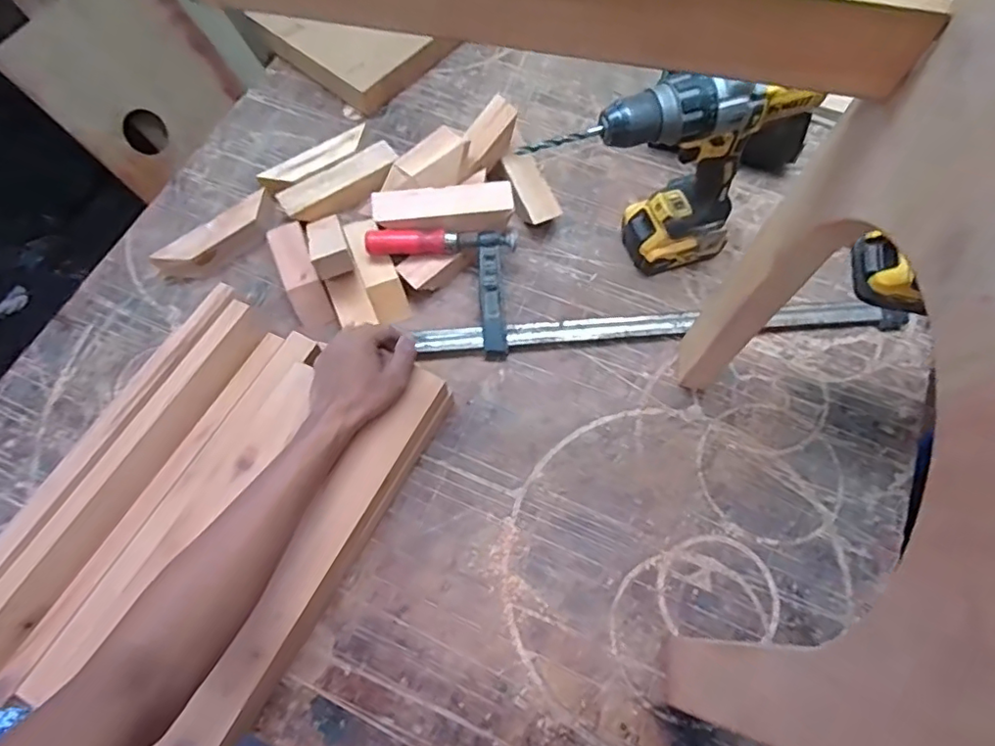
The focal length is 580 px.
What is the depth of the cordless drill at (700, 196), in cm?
61.6
